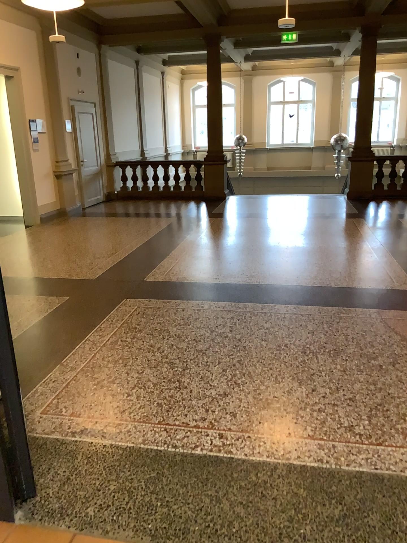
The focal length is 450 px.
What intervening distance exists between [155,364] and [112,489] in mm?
1114

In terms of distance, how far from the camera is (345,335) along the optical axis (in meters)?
3.39

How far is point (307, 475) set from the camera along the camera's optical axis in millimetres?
2035

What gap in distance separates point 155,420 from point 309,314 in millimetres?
1852

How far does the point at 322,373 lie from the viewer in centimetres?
286

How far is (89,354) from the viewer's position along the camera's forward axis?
3203 millimetres

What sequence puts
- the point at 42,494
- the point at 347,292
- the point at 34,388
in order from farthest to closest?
the point at 347,292
the point at 34,388
the point at 42,494

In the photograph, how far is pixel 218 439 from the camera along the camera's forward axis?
2277 millimetres

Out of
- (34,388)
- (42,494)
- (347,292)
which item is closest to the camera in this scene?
(42,494)

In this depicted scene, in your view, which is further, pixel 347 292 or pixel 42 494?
pixel 347 292

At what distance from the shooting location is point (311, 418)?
95.4 inches

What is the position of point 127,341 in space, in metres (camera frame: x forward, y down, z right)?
(3.38, 0.57, -0.57)

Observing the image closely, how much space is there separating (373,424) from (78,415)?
62.4 inches

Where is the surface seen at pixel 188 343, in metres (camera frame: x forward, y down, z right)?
(3.32, 0.58, -0.10)

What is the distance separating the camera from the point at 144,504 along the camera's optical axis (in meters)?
1.88

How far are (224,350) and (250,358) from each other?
22 centimetres

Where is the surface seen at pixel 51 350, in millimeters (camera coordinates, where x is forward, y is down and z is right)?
(3295, 617, -1109)

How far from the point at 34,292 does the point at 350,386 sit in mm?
3129

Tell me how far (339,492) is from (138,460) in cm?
92

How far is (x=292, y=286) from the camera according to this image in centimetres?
448

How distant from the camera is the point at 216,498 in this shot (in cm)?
191
